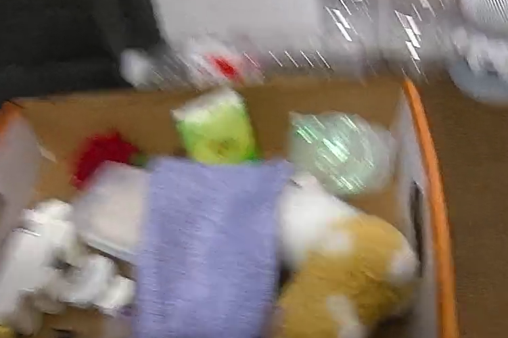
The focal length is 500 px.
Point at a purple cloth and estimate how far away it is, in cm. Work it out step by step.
Position in the image: (208, 251)
Edge pixels: (136, 255), (278, 272)
Apparent span = √((278 − 136)² + (272 − 255)²) = 143 px
Real span ≈ 8.8 cm
Depth = focal length × real span ÷ apparent span = 500 × 8.8 ÷ 143 = 30.8 cm
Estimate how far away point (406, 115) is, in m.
0.332
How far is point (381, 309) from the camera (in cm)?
26.0
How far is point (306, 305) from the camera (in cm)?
25.6
